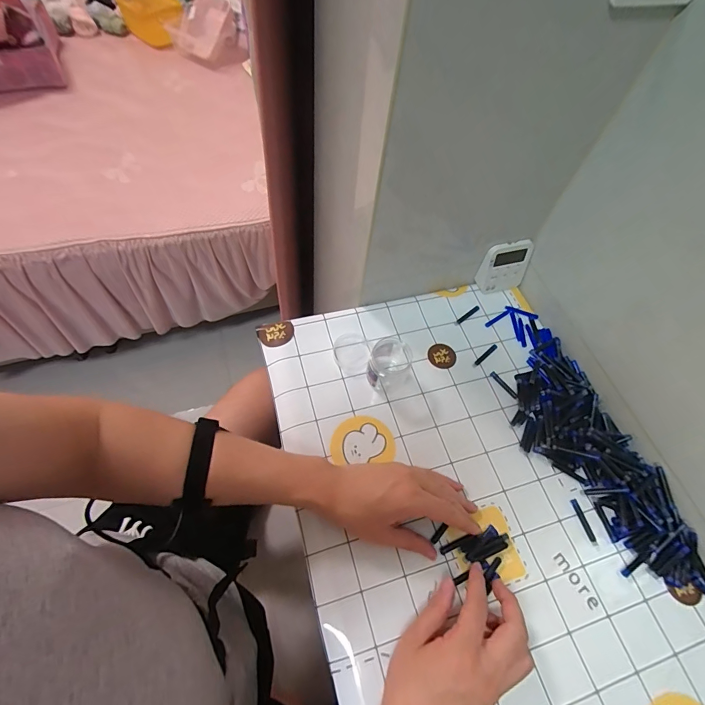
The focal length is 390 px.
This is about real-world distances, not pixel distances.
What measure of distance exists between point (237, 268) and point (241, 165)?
0.279 m

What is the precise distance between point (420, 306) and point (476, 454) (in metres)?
0.231

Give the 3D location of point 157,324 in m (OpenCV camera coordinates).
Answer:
(-0.567, -0.081, 1.141)

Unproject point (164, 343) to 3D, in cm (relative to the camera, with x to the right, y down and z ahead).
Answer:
(-64.9, -3.0, 135.9)

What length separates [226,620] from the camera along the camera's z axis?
0.438 m

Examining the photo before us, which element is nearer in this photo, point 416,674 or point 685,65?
point 416,674

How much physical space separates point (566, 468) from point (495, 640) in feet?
0.747

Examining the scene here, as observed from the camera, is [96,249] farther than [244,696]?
Yes

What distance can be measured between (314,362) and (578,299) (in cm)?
38.2

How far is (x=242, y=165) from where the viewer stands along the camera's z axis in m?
1.067

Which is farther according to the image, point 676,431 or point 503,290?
point 503,290

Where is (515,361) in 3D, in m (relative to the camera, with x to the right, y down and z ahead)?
(0.235, 0.013, 0.566)

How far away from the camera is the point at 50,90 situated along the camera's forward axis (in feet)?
3.666

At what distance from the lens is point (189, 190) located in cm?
106.2

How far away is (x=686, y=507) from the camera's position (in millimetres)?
454

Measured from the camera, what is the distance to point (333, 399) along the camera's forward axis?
20.06 inches

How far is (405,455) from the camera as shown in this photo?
1.592ft

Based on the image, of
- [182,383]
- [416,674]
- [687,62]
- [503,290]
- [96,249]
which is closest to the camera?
[416,674]

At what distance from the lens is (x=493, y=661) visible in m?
0.336

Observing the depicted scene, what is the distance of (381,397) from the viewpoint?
1.705ft

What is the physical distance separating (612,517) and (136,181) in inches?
48.52

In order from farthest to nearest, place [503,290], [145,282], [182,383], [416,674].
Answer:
[182,383], [145,282], [503,290], [416,674]

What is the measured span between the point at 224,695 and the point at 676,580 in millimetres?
492
